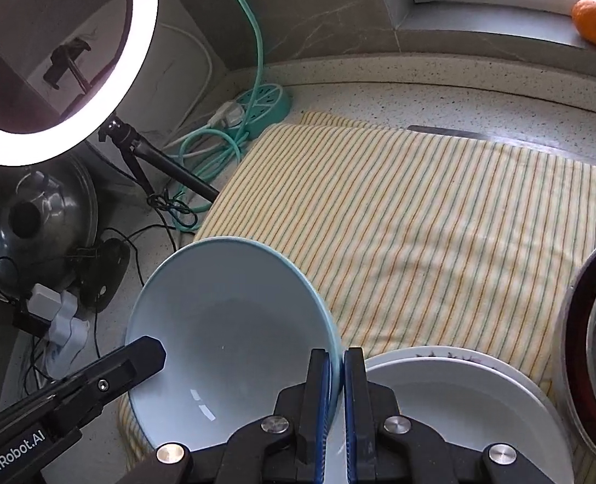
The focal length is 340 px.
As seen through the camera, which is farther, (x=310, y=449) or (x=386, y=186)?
(x=386, y=186)

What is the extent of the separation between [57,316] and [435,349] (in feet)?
1.78

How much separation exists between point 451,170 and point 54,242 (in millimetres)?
644

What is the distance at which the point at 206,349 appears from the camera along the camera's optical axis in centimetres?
15.6

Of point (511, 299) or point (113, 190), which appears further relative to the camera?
point (113, 190)

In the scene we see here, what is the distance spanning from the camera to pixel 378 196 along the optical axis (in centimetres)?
30.9

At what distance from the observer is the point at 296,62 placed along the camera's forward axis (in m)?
0.51

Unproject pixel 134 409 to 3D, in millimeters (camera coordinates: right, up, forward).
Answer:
(-80, -76, 133)

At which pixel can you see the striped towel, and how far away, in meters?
(443, 230), 0.259 meters

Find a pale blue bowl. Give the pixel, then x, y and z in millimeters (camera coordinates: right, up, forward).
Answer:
(229, 328), at (-33, -40, 155)

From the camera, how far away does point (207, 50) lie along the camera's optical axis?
0.55 meters

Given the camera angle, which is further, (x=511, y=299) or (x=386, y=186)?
(x=386, y=186)

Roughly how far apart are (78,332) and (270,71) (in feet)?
1.78

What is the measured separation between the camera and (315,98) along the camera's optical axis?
0.50 m

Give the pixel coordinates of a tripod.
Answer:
[43, 37]

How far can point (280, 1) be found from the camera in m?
0.41

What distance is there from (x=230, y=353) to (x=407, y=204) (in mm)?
209

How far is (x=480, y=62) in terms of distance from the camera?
338 mm

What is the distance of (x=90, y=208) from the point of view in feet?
1.86

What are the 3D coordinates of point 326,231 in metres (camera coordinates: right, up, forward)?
(0.027, 0.009, 0.314)
